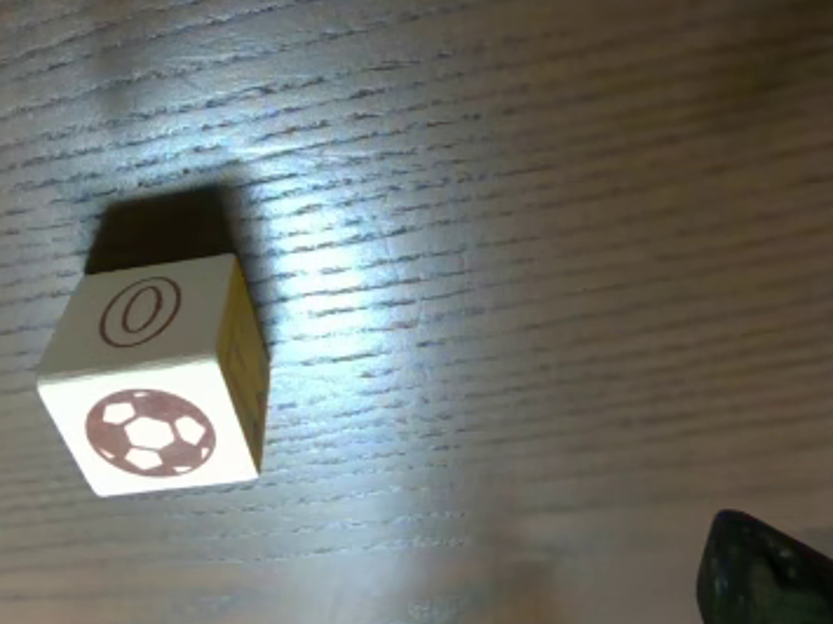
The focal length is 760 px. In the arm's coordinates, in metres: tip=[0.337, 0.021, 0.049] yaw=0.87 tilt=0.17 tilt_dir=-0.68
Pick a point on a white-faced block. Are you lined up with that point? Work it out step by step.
White-faced block: pixel (156, 360)
Going straight down, the gripper lands at: (308, 304)
Gap right in the picture ≈ -0.023 m
Gap up in the picture ≈ 0.009 m, ignoring height (the point only appears below the landing spot because of the viewpoint)
Picture right, in the arm's axes = (cos(yaw), sin(yaw)) = (cos(0.87), sin(0.87)) = (0.645, 0.764)
Picture up, in the arm's axes = (-sin(yaw), cos(yaw)) = (-0.764, 0.645)
Move = gap right × picture right + gap up × picture up = -0.023 × (0.645, 0.764) + 0.009 × (-0.764, 0.645) = (-0.022, -0.012) m
Goal = tip + move = (0.337, 0.021) + (-0.022, -0.012) = (0.315, 0.009) m
Distance to move = √((-0.022)² + (-0.012)²) = 0.025 m
Lined up (within 0.02 m)? 0.025 ≥ 0.02, so no
